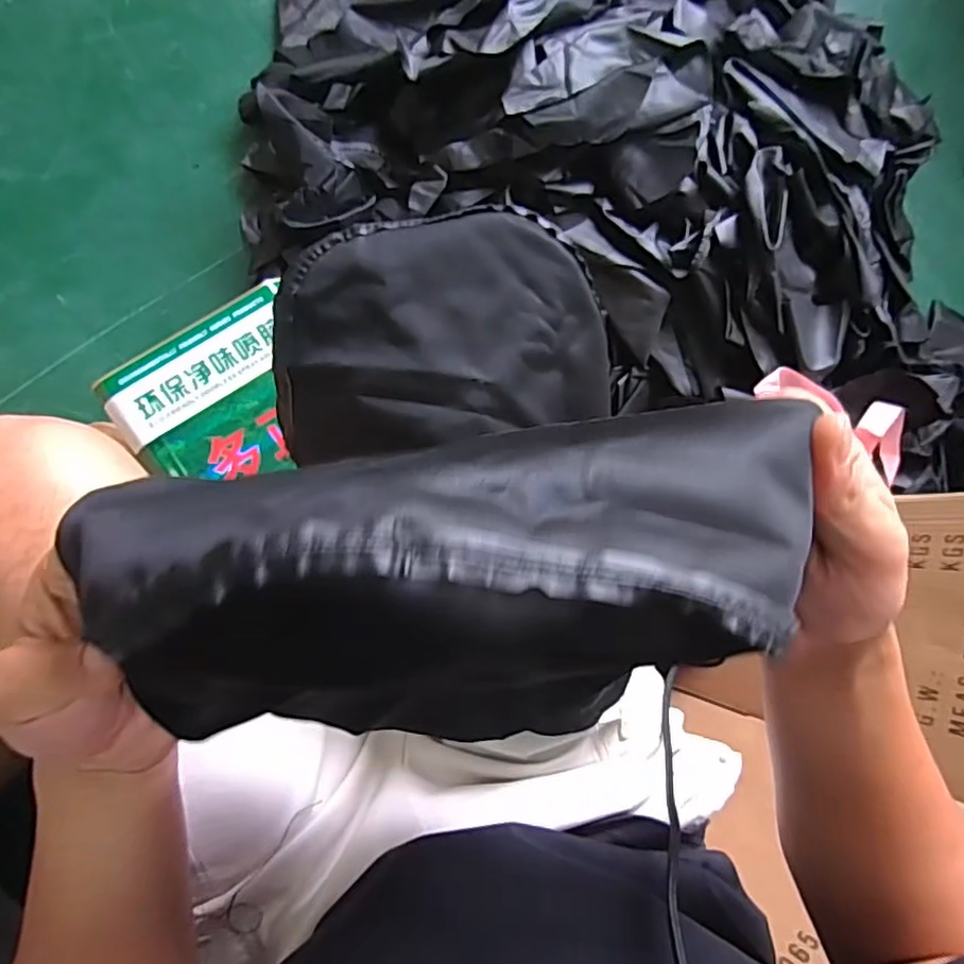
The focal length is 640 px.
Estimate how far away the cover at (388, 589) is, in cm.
17.3
